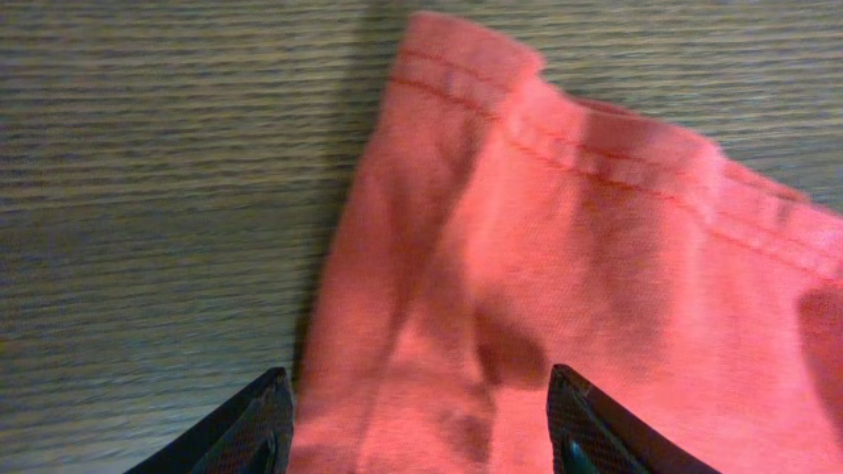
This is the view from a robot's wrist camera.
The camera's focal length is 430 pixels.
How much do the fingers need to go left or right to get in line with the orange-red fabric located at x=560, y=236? 35 millimeters right.
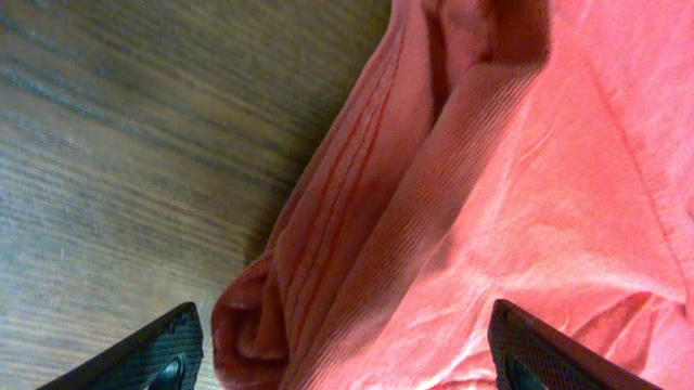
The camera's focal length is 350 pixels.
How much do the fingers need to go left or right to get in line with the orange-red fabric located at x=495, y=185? 54 millimeters right.
